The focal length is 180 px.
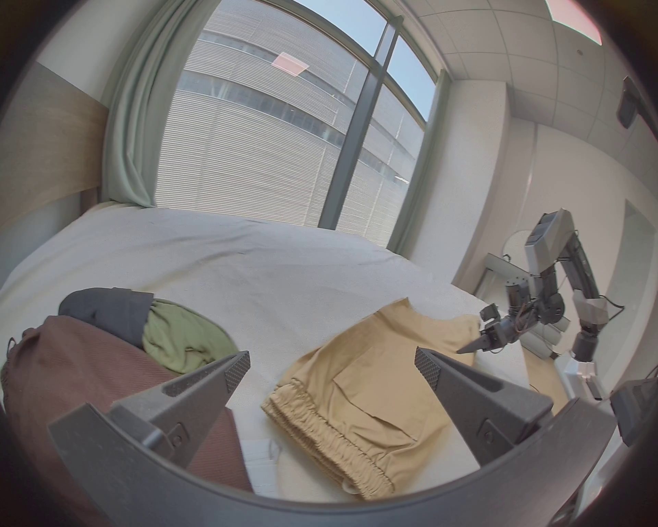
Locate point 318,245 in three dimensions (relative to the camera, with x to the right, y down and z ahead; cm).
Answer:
(-5.2, -9.2, 88.4)

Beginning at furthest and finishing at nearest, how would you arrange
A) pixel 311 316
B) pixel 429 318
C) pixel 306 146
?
1. pixel 306 146
2. pixel 429 318
3. pixel 311 316

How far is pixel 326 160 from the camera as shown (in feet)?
4.433

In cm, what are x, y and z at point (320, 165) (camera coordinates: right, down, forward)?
(-7.0, -80.7, 134.0)

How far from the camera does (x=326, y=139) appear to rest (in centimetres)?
125.3

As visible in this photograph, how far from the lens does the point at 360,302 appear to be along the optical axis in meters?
0.466

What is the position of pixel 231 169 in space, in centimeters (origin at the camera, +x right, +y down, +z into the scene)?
(-60.7, -58.6, 93.7)

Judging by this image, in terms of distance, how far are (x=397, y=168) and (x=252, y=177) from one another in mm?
1554

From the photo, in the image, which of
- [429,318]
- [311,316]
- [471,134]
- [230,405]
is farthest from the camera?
[471,134]

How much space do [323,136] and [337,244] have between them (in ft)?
3.020

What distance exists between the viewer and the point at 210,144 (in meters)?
0.790

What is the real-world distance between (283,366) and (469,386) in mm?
234

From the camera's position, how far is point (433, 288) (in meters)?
0.812

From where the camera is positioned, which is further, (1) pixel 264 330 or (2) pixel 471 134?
(2) pixel 471 134

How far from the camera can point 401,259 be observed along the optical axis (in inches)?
48.52

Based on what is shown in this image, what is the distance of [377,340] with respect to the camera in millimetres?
307

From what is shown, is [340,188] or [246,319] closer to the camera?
[246,319]

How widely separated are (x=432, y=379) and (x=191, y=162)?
49.46 inches

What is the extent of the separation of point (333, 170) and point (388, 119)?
2.709ft

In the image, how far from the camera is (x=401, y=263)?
1.121 m

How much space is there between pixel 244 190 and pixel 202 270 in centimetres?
90.2

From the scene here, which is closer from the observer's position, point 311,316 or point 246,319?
point 246,319

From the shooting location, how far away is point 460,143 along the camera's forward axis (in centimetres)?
149.5
